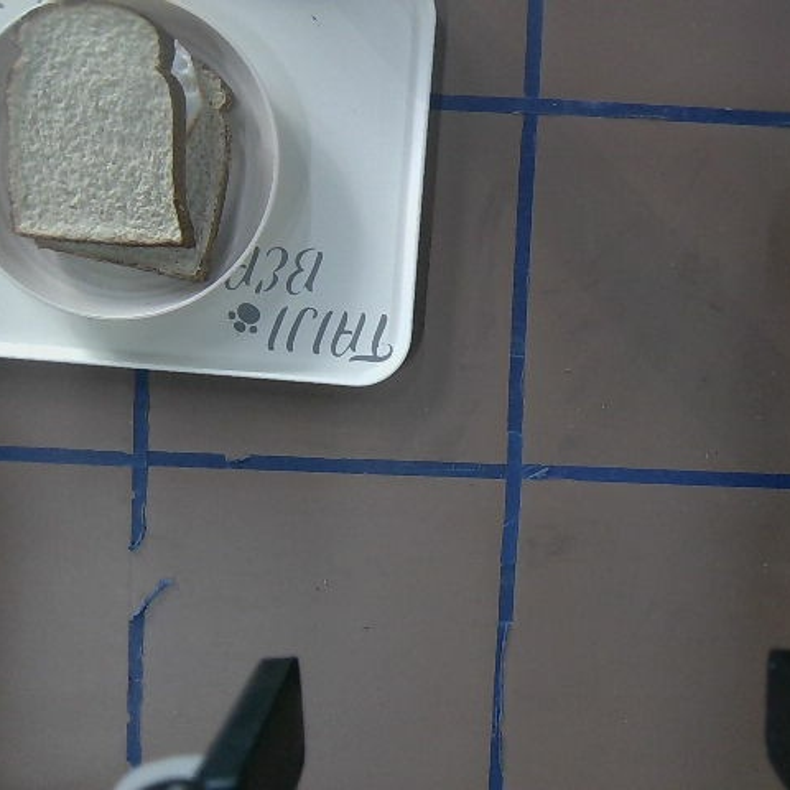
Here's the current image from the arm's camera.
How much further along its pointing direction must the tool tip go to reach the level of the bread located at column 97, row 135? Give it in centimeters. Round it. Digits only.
29
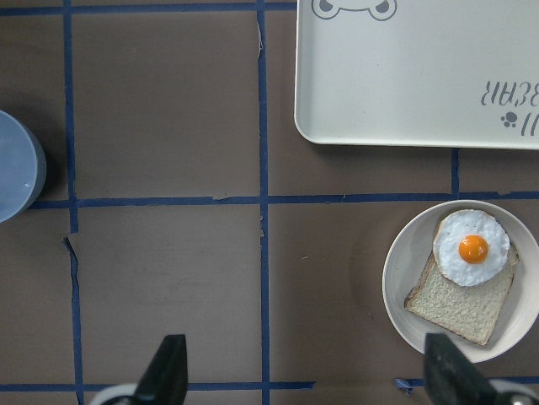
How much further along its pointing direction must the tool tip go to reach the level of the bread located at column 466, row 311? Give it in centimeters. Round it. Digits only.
31
